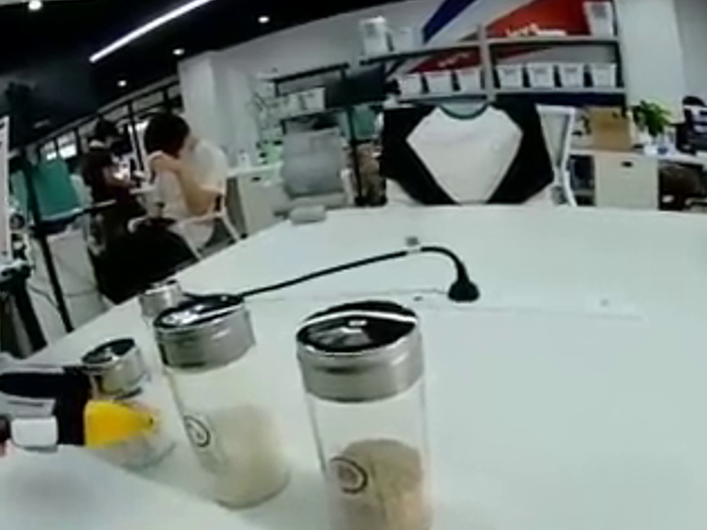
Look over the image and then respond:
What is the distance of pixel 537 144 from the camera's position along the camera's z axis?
47.63 inches

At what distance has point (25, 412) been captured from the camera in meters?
0.23

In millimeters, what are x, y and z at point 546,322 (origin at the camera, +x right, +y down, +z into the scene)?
(196, 52, 449)

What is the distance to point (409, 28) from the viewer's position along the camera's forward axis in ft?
16.59

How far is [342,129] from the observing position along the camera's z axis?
393.2cm

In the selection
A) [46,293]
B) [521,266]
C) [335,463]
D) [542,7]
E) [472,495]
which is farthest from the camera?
[542,7]

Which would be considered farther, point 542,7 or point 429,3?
point 429,3

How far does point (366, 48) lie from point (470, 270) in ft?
16.80

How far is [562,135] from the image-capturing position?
1.88 m

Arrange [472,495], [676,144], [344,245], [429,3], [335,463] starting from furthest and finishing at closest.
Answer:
1. [429,3]
2. [676,144]
3. [344,245]
4. [472,495]
5. [335,463]

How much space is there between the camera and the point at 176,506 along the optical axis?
0.845 ft

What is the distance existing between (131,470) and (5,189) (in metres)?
0.56

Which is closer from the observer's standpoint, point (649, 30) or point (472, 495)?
point (472, 495)

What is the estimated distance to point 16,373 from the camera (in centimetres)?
27.2

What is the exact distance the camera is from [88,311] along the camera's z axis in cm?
212.5

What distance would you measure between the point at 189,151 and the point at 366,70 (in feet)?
7.42

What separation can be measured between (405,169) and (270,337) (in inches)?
35.04

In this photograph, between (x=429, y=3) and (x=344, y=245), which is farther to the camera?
(x=429, y=3)

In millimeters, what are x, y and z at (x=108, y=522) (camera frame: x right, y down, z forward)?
(-158, 162, 242)

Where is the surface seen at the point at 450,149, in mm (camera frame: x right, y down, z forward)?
(266, -324, 1268)

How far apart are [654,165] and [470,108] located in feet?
5.55

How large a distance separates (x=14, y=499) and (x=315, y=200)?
3.18 m

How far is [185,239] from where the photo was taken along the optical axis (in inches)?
82.99
